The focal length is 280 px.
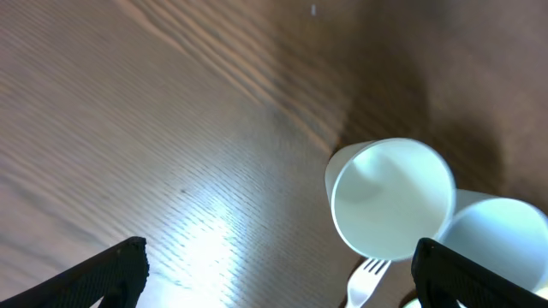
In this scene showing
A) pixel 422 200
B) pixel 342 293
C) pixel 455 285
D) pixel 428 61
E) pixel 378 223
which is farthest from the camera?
pixel 342 293

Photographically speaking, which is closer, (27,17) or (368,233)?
(368,233)

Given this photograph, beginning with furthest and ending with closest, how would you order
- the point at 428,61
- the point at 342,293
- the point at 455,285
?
the point at 342,293
the point at 428,61
the point at 455,285

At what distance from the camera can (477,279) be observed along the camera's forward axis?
65 millimetres

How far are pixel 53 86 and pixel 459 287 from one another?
1.038ft

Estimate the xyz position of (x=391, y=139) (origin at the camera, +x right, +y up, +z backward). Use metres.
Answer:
(0.071, 0.009, -0.171)

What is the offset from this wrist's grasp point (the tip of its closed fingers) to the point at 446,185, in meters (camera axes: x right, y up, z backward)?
(0.109, 0.014, -0.079)

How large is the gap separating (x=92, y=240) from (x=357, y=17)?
319 mm

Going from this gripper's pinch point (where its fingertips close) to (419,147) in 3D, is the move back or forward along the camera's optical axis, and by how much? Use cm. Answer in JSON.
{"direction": "forward", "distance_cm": 7.5}

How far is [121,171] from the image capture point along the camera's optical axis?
0.837ft

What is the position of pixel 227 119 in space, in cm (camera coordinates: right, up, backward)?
(-4.4, 3.2, -25.0)

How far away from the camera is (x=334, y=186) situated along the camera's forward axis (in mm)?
180

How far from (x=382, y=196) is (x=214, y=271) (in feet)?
0.569

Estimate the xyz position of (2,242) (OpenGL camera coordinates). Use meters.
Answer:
(-0.260, -0.084, -0.262)

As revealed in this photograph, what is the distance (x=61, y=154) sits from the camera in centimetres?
25.3

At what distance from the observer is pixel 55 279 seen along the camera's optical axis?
67 mm

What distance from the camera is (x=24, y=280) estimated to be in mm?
266

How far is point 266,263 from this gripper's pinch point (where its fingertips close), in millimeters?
184

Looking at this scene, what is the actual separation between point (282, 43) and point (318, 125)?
0.259ft

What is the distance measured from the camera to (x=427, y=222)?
0.608 feet

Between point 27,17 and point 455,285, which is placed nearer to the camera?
point 455,285

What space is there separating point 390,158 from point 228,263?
17.9 centimetres

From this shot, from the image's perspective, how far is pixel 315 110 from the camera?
0.250 metres

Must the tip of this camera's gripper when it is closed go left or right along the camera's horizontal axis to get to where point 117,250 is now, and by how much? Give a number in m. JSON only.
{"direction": "left", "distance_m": 0.046}

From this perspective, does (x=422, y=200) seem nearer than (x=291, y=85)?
Yes

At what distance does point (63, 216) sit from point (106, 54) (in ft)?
0.514

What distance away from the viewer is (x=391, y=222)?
0.699 ft
